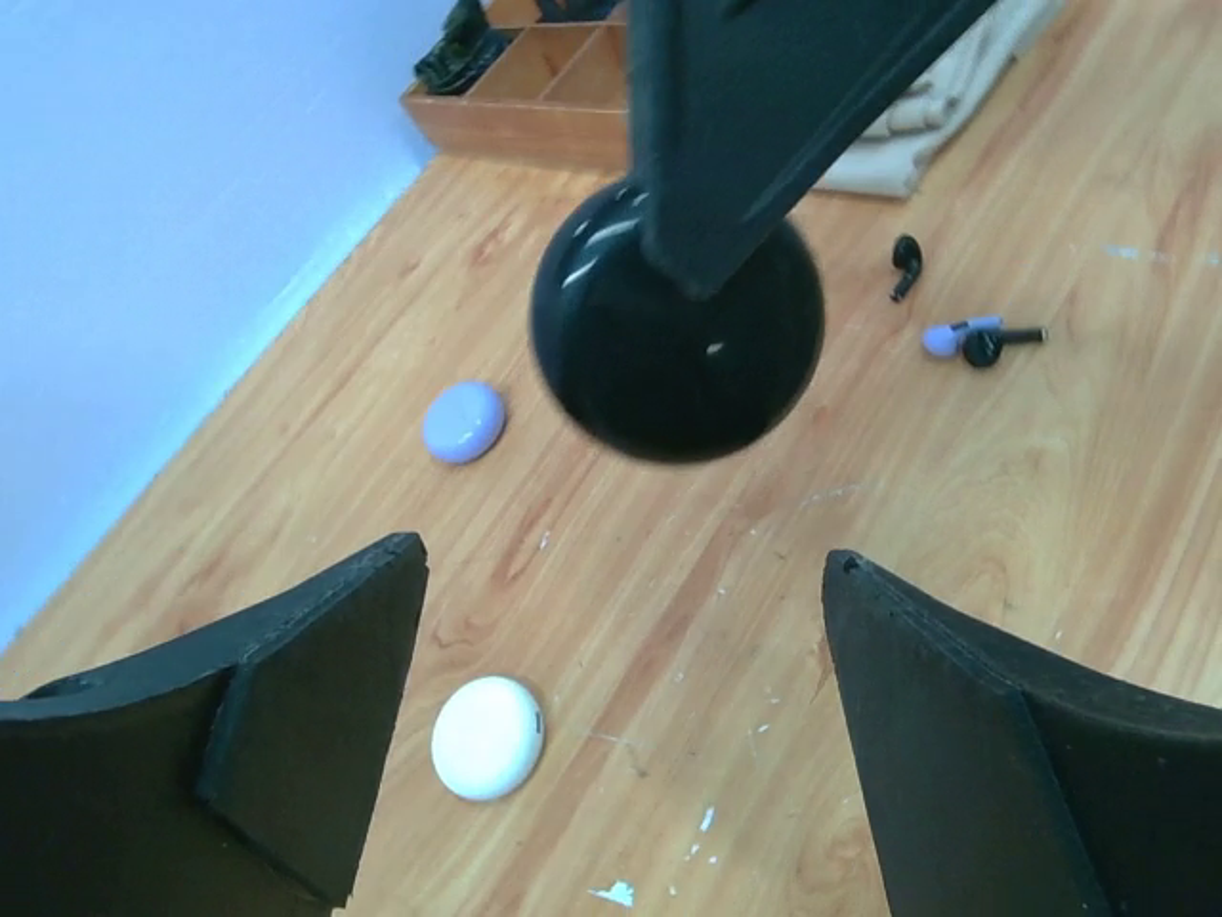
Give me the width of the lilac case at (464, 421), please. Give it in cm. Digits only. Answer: 5.1
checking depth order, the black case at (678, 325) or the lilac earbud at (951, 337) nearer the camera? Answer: black case
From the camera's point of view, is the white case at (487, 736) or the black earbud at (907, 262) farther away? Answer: black earbud
